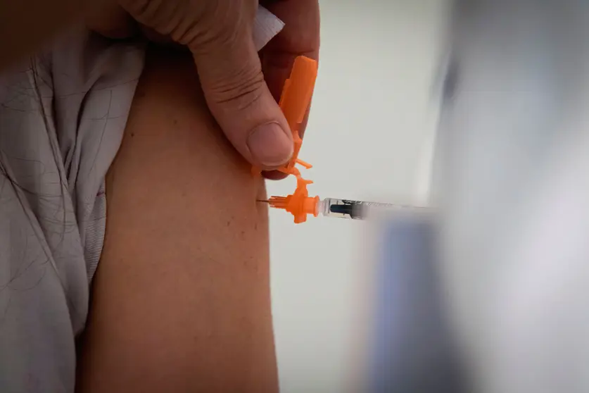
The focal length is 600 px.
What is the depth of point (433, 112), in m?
0.275
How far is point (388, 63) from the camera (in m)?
0.278
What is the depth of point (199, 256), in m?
0.167
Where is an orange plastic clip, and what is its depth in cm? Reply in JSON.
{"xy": [295, 119], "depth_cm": 18.1}
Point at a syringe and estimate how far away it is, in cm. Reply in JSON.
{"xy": [340, 208], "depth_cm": 21.2}
